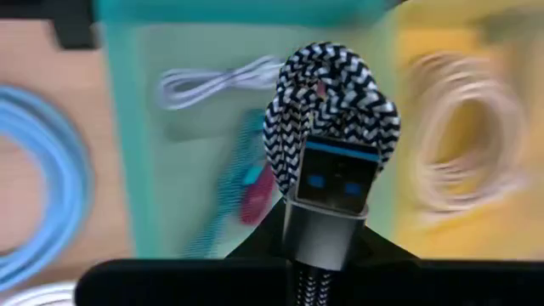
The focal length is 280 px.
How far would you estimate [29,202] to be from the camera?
0.19m

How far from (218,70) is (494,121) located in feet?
0.96

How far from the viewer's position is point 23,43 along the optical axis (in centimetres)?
18.1

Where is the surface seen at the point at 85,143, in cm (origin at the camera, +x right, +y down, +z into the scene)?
(-13.6, -0.8, 19.7)

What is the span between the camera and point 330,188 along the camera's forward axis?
0.07 meters

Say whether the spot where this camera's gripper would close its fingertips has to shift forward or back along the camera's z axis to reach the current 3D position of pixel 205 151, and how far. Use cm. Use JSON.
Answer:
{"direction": "forward", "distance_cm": 11.9}

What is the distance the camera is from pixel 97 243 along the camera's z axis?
20.6 centimetres

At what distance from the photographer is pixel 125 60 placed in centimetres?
20.1

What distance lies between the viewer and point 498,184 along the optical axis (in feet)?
0.94

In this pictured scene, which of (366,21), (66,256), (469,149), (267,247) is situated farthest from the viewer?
(469,149)

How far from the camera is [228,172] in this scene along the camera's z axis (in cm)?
23.2

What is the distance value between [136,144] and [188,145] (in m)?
0.04

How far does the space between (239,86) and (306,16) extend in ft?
0.28

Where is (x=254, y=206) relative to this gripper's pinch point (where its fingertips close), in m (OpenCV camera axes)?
(-0.026, 0.025, 0.120)

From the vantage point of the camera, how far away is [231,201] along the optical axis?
0.23m

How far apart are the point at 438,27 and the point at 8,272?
0.42 m

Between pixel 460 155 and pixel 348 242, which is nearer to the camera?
pixel 348 242

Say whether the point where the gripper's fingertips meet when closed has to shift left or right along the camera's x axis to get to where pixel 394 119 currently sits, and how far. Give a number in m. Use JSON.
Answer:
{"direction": "right", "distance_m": 0.022}

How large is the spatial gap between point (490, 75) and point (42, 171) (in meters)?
0.40

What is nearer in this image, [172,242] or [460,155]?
[172,242]

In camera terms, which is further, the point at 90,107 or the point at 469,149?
the point at 469,149

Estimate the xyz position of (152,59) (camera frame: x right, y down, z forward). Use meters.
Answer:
(-0.092, -0.072, 0.207)

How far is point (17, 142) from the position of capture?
0.18 metres

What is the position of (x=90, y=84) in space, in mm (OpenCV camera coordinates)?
(-131, -50, 195)

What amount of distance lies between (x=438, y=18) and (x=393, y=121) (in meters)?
0.27

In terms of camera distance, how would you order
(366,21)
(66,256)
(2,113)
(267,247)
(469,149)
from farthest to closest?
(469,149), (366,21), (66,256), (2,113), (267,247)

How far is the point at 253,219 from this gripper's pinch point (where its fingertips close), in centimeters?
13.4
